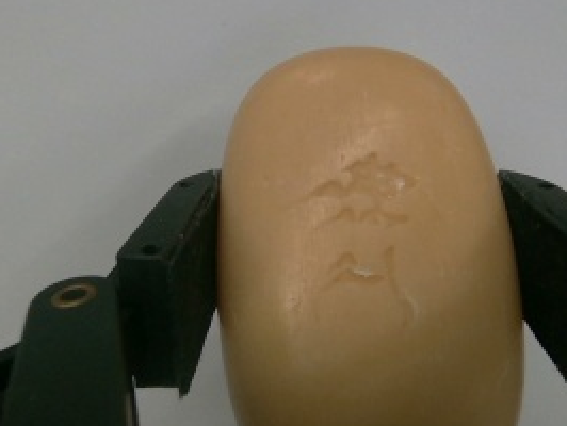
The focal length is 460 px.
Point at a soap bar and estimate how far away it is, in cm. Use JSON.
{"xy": [369, 303], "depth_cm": 7.4}
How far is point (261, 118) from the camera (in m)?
0.090
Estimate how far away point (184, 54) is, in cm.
19.3
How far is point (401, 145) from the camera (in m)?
0.083
